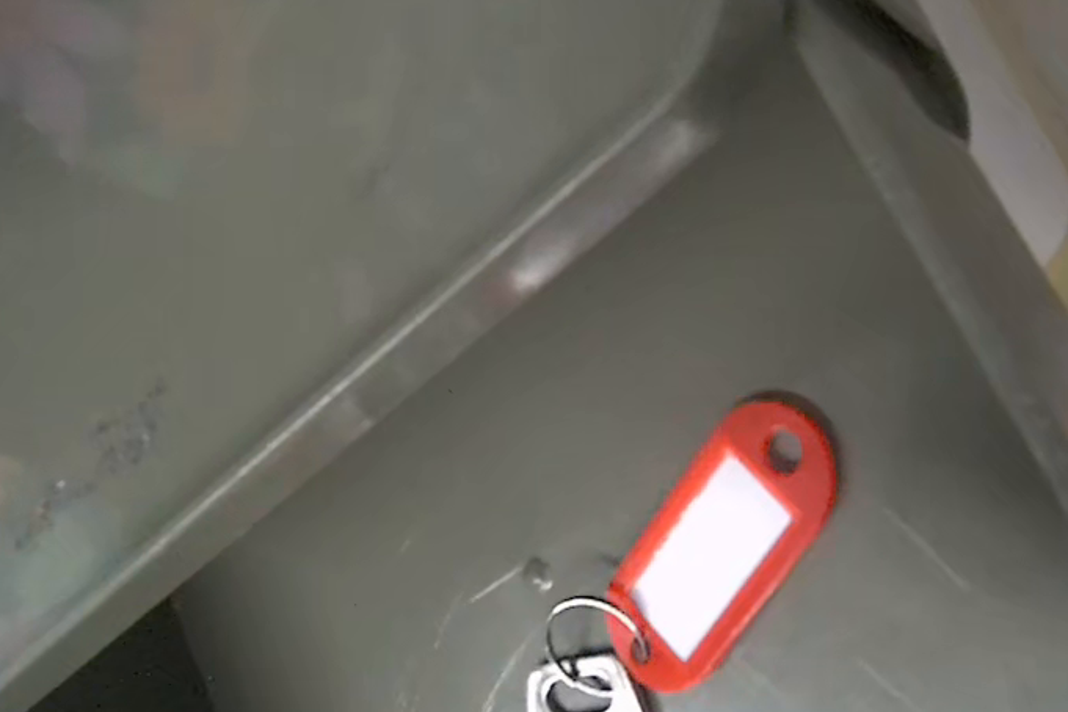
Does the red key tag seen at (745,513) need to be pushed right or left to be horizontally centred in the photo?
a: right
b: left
b

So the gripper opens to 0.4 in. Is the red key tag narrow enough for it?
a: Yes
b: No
b

